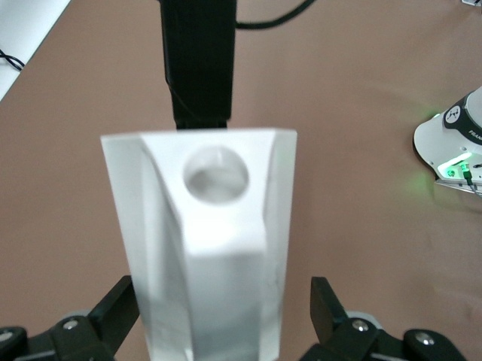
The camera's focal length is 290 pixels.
Quick sanity check: is the cup at (207, 249) closer than 2 inches to the end effector tips?
No.

